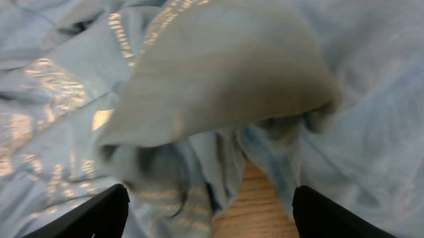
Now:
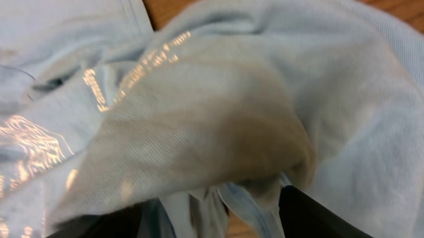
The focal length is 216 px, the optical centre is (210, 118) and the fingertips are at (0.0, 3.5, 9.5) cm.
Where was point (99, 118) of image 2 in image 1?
[123, 64]
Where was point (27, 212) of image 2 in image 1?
[57, 150]
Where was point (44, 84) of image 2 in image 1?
[69, 28]
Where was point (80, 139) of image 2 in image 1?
[103, 84]
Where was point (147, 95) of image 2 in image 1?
[180, 36]
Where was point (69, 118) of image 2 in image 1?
[94, 63]
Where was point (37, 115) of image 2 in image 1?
[63, 59]
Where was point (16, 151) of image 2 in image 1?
[41, 95]
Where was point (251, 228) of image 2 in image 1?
[264, 173]
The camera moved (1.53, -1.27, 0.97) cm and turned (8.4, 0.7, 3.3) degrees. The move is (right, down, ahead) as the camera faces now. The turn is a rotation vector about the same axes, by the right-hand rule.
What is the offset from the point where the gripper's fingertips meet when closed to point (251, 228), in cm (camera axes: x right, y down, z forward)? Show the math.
In image 1: (264, 173)
Lens distortion: small
With the camera's turn undone = (264, 173) rotated by (-8.4, -0.7, -3.3) degrees = (268, 205)
Disparity in y = 205 - 228 = -23 px
Pixels from centre = 205 - 118 = 87 px
Depth = (focal length * move down - pixels from centre * move ahead) / disparity = (216 * (-1.27) - 87 * 0.97) / (-23) = (-274.32 - 84.39) / (-23) = -358.71 / (-23) = 15.6 cm
Right of the camera ~ 3.0 cm
Down from the camera ~ 8.1 cm
From the fingertips = (right, down, depth) - fingertips = (3.0, 8.1, 15.6) - (0.0, 3.5, 9.5) = (3.0, 4.6, 6.1) cm
Would closing now pinch that exact spot? no
